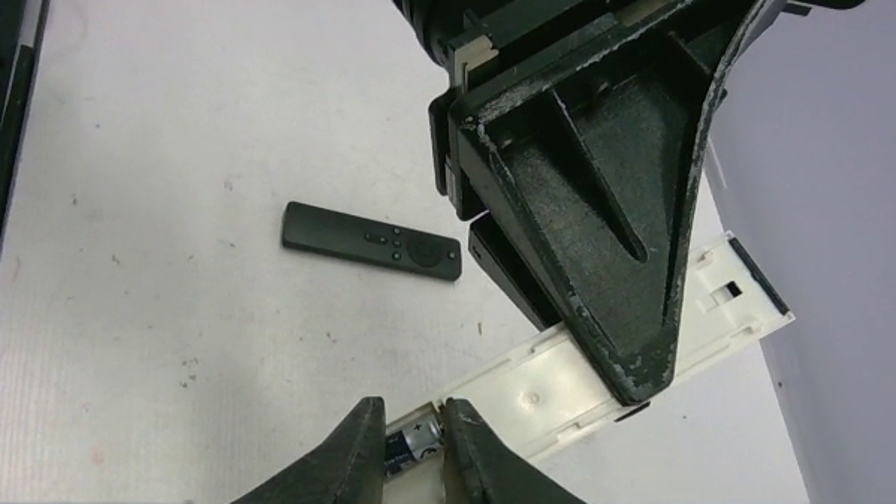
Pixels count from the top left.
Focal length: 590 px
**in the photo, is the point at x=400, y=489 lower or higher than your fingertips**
lower

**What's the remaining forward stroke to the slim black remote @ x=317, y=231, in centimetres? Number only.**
27.9

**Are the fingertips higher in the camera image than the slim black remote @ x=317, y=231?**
no

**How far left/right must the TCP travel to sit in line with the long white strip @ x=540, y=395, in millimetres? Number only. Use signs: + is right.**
33

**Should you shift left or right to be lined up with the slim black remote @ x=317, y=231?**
left

